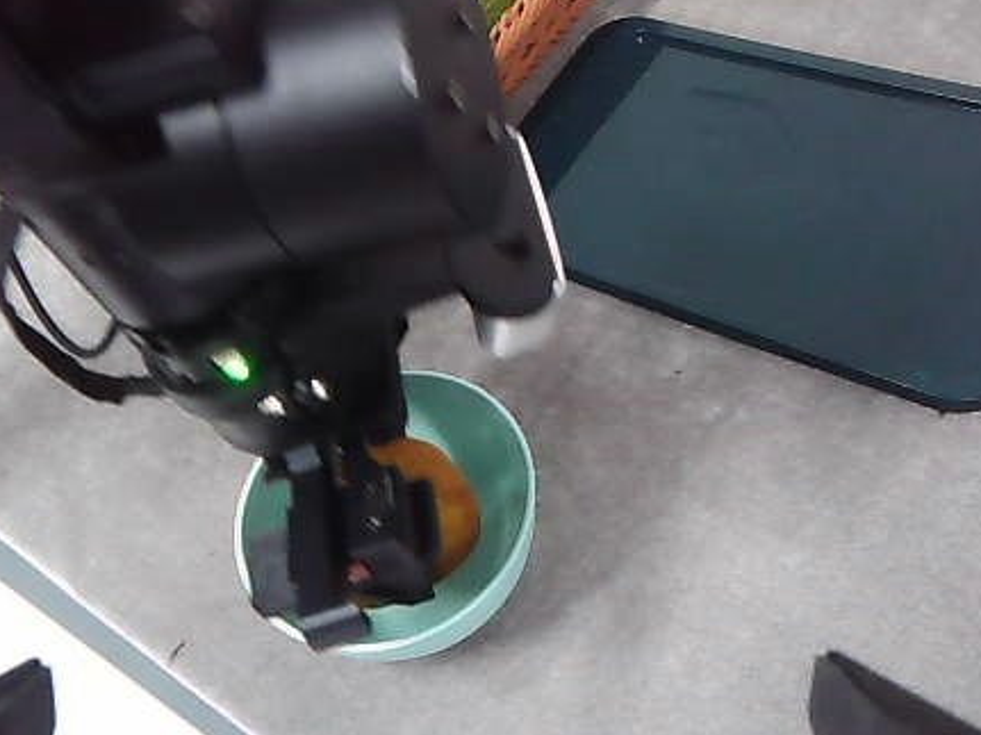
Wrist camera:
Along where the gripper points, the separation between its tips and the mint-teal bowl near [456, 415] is 28 cm.
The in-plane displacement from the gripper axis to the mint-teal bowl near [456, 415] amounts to 1 cm right and 7 cm down.
